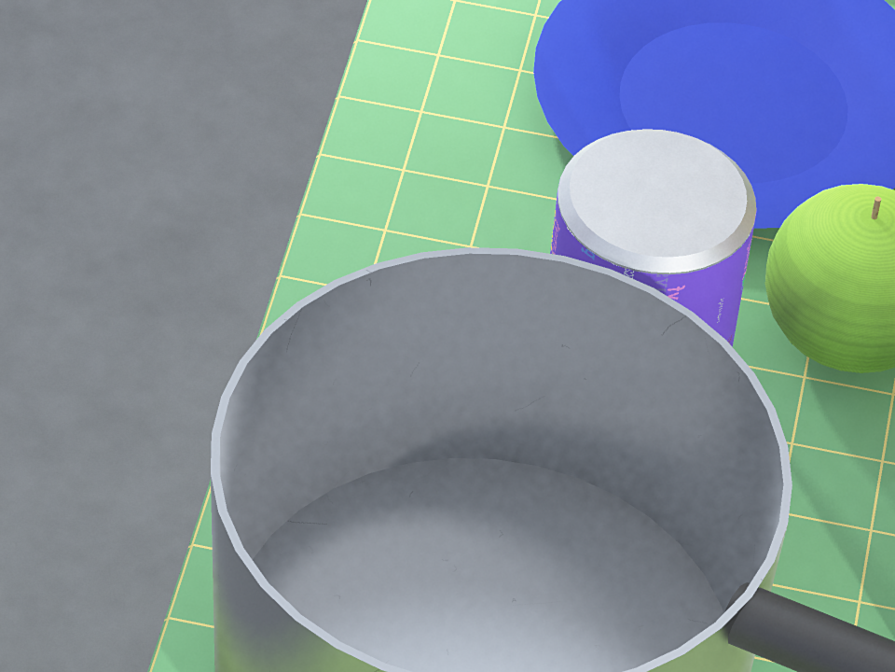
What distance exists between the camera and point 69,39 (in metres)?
2.829

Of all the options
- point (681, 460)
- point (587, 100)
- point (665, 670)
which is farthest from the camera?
point (587, 100)

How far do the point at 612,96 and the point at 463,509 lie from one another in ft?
0.768

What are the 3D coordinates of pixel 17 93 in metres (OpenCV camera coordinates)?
(-0.331, -0.186, 2.785)

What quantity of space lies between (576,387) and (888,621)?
0.478ft

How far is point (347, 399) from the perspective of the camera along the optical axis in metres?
1.340

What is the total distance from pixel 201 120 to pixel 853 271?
144.1cm

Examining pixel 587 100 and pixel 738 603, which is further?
pixel 587 100

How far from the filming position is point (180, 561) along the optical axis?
2.490 m

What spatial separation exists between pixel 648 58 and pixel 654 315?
10.36 inches

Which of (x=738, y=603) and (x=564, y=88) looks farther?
(x=564, y=88)

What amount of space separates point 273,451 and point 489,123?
0.247 metres

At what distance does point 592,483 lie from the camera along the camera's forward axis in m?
1.382

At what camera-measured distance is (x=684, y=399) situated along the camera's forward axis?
1.318m

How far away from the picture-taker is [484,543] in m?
1.360

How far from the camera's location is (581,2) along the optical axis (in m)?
1.547

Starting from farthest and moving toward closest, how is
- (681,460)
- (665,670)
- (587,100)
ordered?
(587,100) → (681,460) → (665,670)

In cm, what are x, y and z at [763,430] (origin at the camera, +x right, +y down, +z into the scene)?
(11.1, 3.3, 127.2)

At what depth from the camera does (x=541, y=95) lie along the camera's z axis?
1.506 metres

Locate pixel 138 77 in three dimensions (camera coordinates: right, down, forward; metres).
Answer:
(-0.239, -0.200, 2.806)

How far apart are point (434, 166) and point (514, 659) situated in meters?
0.257

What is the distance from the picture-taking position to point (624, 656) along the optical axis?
1.328 meters

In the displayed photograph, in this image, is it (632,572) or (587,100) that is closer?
(632,572)
